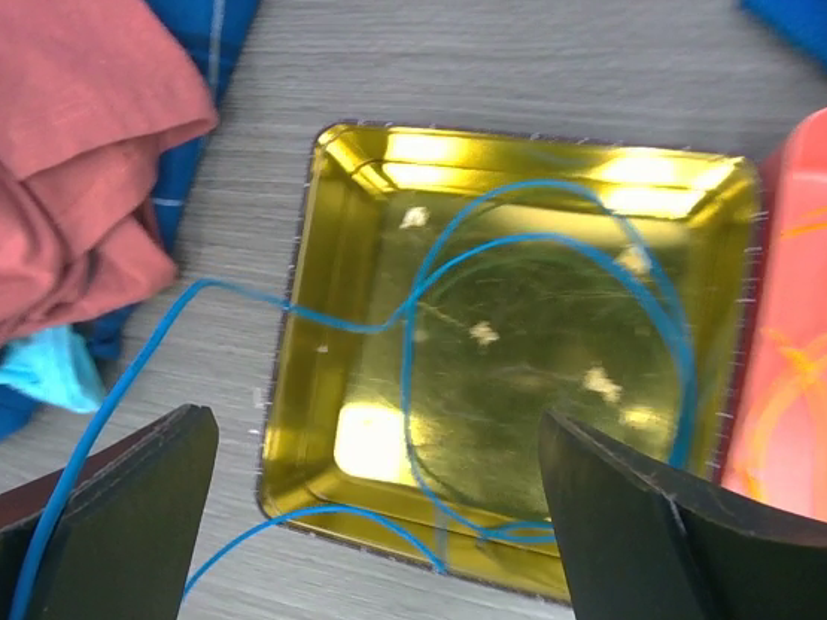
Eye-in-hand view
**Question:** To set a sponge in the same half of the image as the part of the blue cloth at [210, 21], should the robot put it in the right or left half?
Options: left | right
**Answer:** left

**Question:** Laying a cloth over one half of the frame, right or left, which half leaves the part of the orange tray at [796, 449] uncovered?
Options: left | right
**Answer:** left

